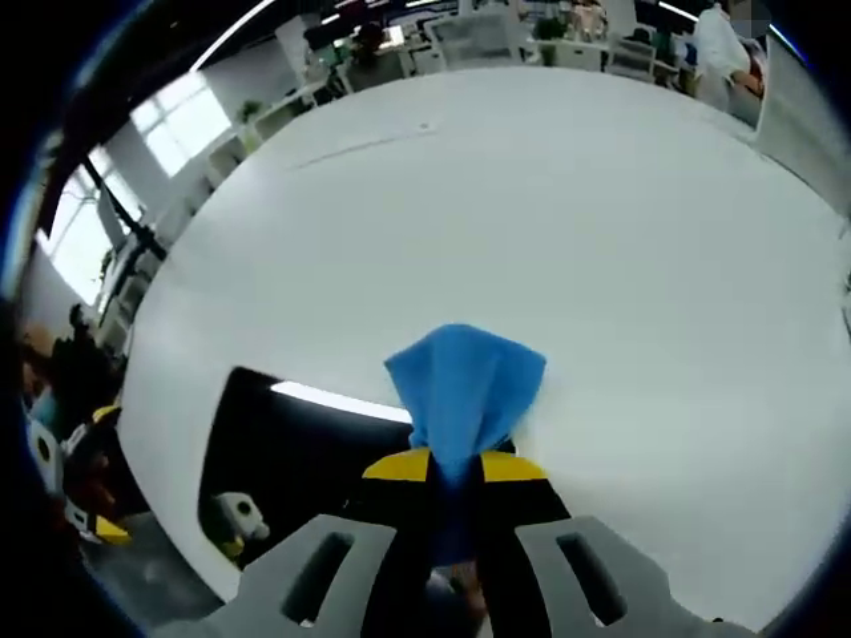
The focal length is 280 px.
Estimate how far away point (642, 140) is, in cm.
24.4
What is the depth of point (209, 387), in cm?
19.4
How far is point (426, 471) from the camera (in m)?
0.084
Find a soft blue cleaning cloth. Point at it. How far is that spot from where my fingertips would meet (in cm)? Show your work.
Where the fingertips would meet: at (464, 439), depth: about 12.8 cm
Soft blue cleaning cloth: at (466, 382), depth: about 10.6 cm
Forward = object depth - fingertip depth = 10.6 - 12.8 = -2.2 cm
Right of the fingertips: about -0.2 cm
Down from the fingertips: about -3.4 cm
Total distance = sqrt(forward^2 + right^2 + down^2) = sqrt((-2.2)^2 + (-0.2)^2 + (-3.4)^2) = 4.1 cm
